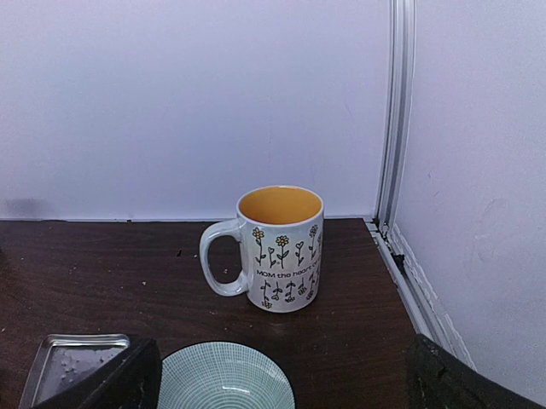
[INFO] L/R offset from the gripper to the flowered mug seen at [275, 227]: left 0.3 cm
[INFO] sideways and up-down end effector shift to the teal bowl seen at [215, 375]: left 5.2 cm and down 12.5 cm
[INFO] the flowered mug seen at [275, 227] ahead of fingertips along the gripper's axis: 15.7 cm
[INFO] axial distance tip to the teal bowl seen at [215, 375]: 6.8 cm
